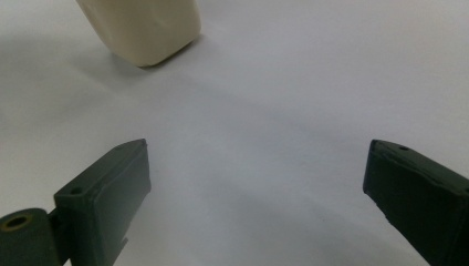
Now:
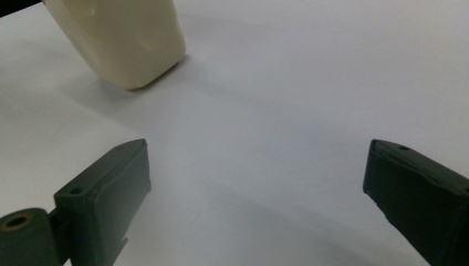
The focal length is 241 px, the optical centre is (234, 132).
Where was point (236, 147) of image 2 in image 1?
[245, 136]
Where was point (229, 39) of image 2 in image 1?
[246, 20]
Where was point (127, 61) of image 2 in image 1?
[140, 37]
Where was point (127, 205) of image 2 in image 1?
on the gripper
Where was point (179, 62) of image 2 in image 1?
[193, 41]
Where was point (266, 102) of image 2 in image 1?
[279, 91]
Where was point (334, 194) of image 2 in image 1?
[341, 193]
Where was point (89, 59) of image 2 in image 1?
[101, 32]
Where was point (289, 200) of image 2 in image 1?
[294, 194]
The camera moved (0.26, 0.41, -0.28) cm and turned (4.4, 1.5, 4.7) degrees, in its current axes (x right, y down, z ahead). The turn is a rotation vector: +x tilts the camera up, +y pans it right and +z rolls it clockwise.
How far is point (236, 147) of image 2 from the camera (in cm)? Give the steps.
In image 1: (245, 136)
Lens distortion: small
Without the rotation = (245, 136) rotated by (-4.4, -1.5, -4.7) degrees = (240, 154)
Disparity in y = 154 - 147 = 7 px, too small to triangulate
Depth by eye ~ 16.3 cm
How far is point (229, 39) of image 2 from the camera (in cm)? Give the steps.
In image 1: (246, 20)
Lens distortion: small
Without the rotation = (246, 20) rotated by (-4.4, -1.5, -4.7) degrees = (231, 41)
Disparity in x = 231 - 229 = 2 px, too small to triangulate
Depth by eye ~ 26.1 cm
